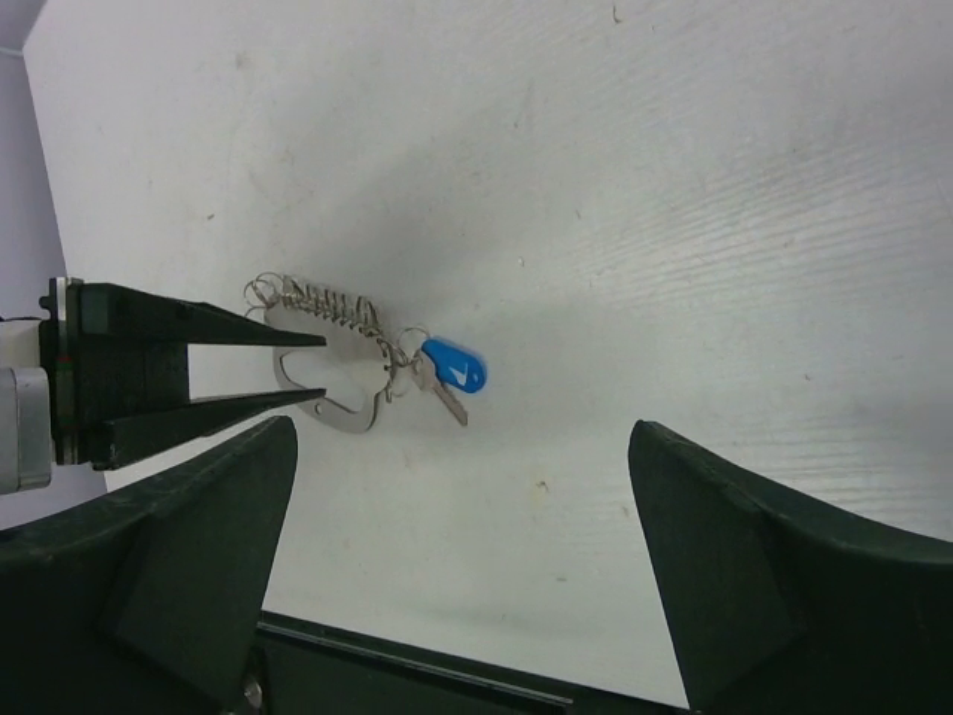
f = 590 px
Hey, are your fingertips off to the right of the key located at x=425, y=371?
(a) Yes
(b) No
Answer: a
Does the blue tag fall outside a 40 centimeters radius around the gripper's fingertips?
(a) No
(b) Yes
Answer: a
